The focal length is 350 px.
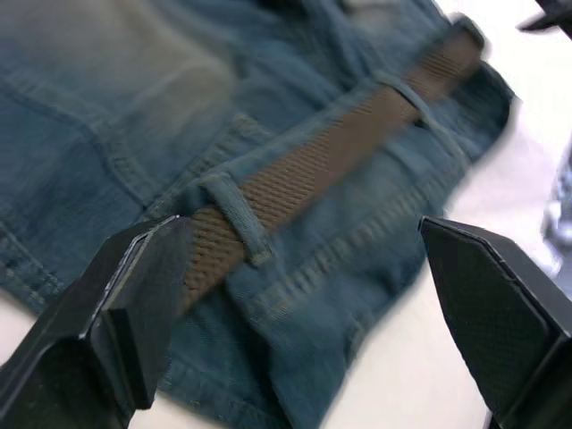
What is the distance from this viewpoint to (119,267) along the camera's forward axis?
6.6cm

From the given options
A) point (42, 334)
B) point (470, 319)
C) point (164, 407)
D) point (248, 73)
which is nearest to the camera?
point (42, 334)

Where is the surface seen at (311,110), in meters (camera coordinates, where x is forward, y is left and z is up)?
(0.258, -0.019, 0.076)

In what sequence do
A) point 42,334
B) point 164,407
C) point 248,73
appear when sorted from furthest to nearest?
point 248,73 → point 164,407 → point 42,334

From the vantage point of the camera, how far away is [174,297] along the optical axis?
0.292ft

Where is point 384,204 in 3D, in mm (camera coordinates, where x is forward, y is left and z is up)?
(234, -66, 6)

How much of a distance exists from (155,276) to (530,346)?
0.072 metres

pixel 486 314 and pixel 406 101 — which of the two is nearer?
pixel 486 314

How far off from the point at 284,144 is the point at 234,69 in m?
0.083

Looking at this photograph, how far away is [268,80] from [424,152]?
0.130 meters

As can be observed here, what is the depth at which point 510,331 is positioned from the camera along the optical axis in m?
0.066

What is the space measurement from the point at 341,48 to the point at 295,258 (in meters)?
0.188

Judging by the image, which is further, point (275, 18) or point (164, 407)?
point (275, 18)

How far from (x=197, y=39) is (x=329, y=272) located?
0.643 feet

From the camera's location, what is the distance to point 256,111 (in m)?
0.245

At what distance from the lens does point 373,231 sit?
0.222m

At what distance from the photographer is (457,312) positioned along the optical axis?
8.5cm

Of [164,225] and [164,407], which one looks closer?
[164,225]

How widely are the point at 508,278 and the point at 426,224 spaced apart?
0.035 meters

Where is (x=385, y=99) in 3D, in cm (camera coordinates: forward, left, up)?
(27.1, -7.7, 8.8)

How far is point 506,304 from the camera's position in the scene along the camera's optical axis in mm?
67

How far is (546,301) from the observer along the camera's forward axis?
61mm

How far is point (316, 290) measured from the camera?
19.3cm
